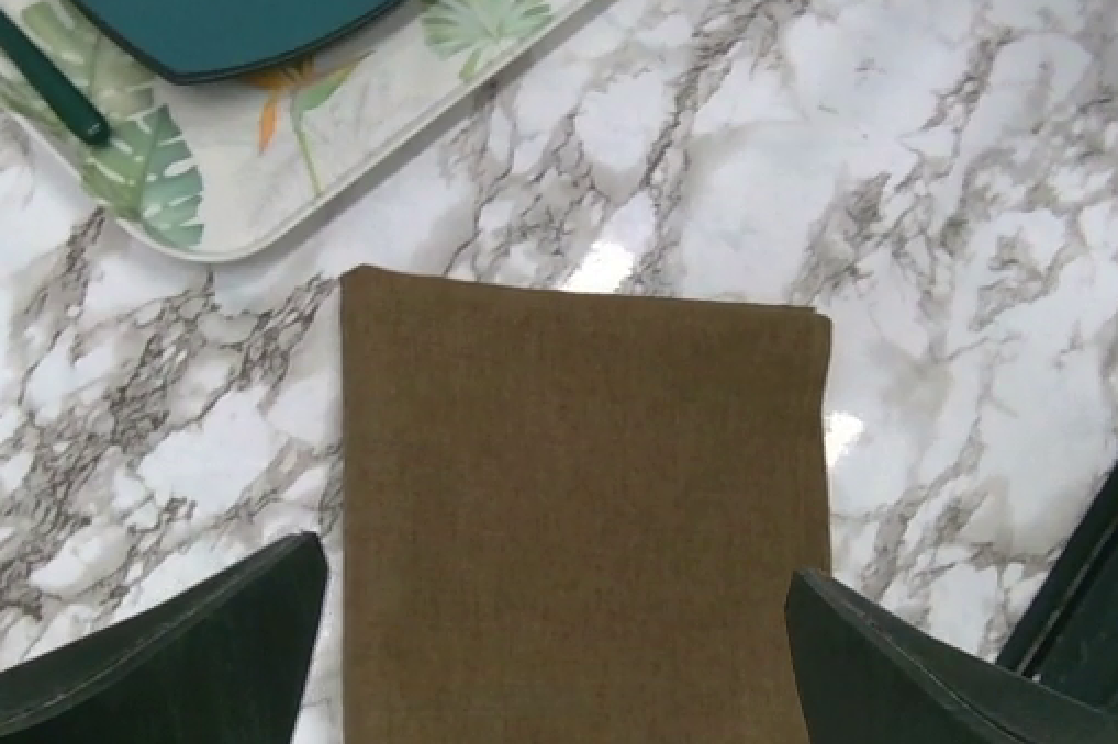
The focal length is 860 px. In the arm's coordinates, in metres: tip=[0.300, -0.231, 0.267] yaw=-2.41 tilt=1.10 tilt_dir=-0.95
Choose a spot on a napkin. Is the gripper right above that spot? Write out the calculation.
Napkin: at (583, 481)
Going straight down, the gripper lands at: (445, 637)
Error right in the picture ~ 0.062 m
Error up in the picture ~ 0.073 m
Picture right, in the arm's axes = (cos(yaw), sin(yaw)) = (cos(-2.41), sin(-2.41)) = (-0.744, -0.668)
Picture up, in the arm's axes = (-sin(yaw), cos(yaw)) = (0.668, -0.744)
Move = error right * picture right + error up * picture up = 0.062 * (-0.744, -0.668) + 0.073 * (0.668, -0.744) = (0.003, -0.096) m
Target = tip + move = (0.300, -0.231) + (0.003, -0.096) = (0.303, -0.327) m
Length of the move = sqrt(0.003**2 + (-0.096)**2) = 0.096 m
Lined up (within 0.02 m)? 0.096 >= 0.02, so no
